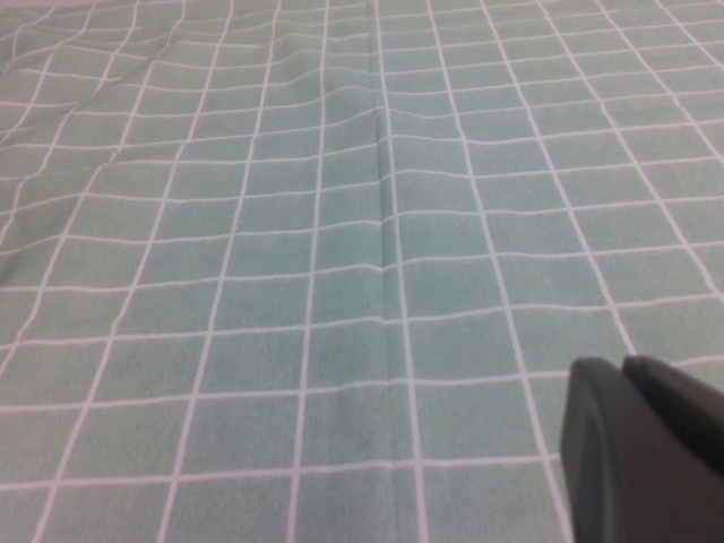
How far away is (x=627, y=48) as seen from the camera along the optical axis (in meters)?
0.50

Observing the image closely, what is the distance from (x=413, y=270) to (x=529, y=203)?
0.08m

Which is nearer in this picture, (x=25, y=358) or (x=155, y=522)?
(x=155, y=522)

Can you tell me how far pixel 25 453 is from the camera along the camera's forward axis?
284 mm

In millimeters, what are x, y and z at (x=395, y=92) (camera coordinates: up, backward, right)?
(133, -485, 30)

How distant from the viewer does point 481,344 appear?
0.30 meters

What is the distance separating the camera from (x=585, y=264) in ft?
1.08

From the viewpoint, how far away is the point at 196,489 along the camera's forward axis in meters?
0.26

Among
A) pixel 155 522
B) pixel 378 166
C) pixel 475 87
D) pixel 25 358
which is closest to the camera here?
pixel 155 522

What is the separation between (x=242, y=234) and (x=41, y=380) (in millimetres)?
128

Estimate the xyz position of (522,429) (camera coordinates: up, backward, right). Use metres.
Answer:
(-0.057, -0.259, 0.064)

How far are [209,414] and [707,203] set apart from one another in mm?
268

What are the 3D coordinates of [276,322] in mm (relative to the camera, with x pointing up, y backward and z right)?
(-21, -326, -36)

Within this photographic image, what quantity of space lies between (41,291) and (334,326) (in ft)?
0.53

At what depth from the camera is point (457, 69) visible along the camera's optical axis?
50.4cm

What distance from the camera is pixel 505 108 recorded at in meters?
0.46

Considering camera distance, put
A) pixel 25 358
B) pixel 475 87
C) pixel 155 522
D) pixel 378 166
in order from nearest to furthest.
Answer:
pixel 155 522
pixel 25 358
pixel 378 166
pixel 475 87

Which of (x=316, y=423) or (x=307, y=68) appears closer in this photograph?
(x=316, y=423)

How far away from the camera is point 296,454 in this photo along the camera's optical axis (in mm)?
266

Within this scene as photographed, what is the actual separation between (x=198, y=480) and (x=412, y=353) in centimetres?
10.2

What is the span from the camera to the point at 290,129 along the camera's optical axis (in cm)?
46.6

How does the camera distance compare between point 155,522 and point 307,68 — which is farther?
point 307,68

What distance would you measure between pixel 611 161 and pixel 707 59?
0.15 m
